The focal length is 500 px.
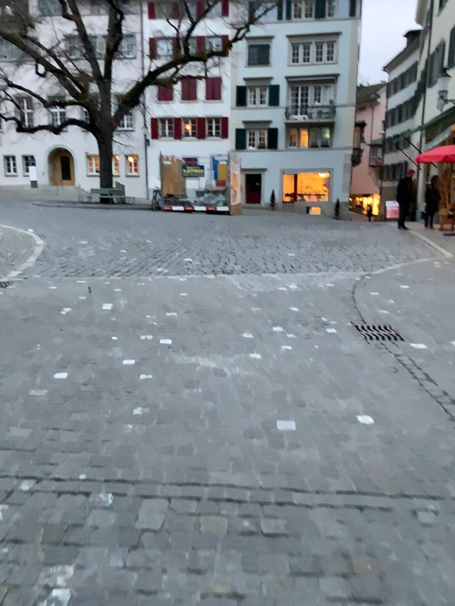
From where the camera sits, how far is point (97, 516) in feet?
6.51

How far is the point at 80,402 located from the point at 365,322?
294 cm

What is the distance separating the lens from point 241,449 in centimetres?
254

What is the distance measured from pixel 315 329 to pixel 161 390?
1.95m

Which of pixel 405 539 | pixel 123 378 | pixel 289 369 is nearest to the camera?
pixel 405 539

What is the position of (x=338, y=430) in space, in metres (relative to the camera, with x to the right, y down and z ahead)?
(0.62, 0.74, 2.77)

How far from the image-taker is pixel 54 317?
4.68 metres

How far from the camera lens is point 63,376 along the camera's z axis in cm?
339

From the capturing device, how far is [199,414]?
292cm

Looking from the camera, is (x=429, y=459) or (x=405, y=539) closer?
(x=405, y=539)

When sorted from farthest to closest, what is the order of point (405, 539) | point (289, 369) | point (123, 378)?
1. point (289, 369)
2. point (123, 378)
3. point (405, 539)

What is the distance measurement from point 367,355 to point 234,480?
2157 mm

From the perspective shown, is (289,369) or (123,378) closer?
(123,378)

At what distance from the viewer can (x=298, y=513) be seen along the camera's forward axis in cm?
205

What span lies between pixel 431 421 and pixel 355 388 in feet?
1.88

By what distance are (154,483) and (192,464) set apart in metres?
0.23

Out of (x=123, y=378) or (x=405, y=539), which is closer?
(x=405, y=539)

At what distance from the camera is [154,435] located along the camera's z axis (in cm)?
265

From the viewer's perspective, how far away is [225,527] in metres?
1.95

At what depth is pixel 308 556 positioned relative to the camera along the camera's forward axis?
1.81 m

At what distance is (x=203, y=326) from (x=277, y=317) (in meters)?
0.80

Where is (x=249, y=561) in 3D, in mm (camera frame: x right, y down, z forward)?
(78, 931, 1771)

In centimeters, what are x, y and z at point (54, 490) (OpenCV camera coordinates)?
(-74, 83, 215)
